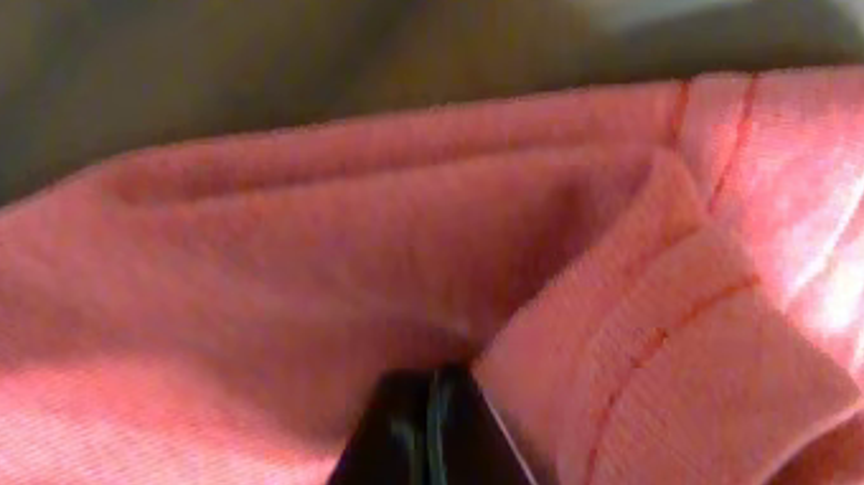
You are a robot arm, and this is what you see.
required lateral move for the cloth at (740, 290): right
